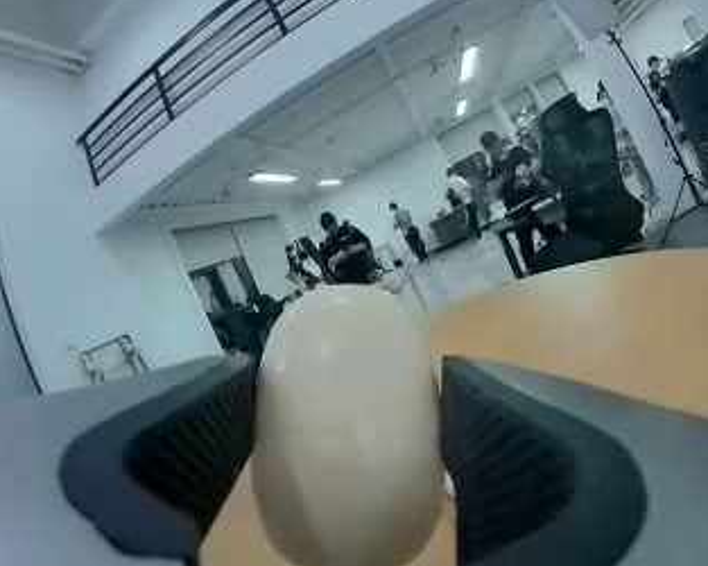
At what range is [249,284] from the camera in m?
5.20

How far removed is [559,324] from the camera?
44.7cm

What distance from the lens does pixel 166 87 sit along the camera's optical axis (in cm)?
256.8

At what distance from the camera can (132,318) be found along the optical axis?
3.29 m

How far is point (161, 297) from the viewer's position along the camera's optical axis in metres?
3.69

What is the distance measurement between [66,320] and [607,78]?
4670 mm

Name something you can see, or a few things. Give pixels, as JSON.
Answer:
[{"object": "soap", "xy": [349, 451]}]

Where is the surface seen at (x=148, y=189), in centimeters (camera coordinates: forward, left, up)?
(276.6, 190.1, 78.4)

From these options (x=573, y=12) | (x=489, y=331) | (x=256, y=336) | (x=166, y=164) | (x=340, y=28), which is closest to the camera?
(x=489, y=331)

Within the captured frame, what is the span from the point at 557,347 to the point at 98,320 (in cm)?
373.7

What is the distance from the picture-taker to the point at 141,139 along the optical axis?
9.213 ft

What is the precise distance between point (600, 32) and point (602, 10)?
0.12 meters

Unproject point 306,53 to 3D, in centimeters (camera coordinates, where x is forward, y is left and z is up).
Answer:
(205.9, 35.3, 162.6)

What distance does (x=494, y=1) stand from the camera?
2177 mm

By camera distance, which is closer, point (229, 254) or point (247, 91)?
point (247, 91)

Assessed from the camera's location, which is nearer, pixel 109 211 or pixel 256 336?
pixel 109 211

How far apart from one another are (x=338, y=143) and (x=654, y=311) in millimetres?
4285

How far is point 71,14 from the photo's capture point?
219.3 cm
